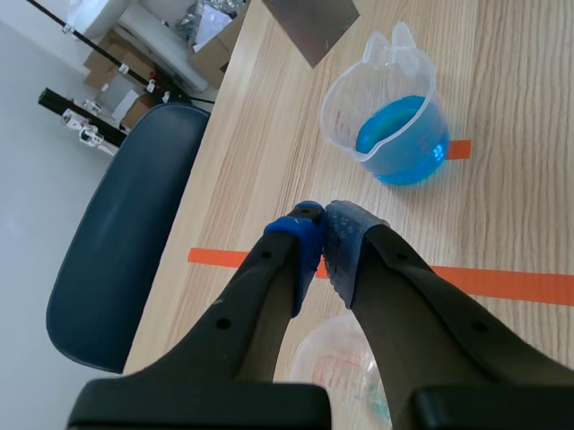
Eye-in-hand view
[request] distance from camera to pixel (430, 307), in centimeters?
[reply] approx. 7.2 cm
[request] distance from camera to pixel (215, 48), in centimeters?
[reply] approx. 209.8 cm
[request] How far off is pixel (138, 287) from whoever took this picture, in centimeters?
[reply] approx. 55.3 cm
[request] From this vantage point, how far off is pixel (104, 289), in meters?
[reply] approx. 0.528 m
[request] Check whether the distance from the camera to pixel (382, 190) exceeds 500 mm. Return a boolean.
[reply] false
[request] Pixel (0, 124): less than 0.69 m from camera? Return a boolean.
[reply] false
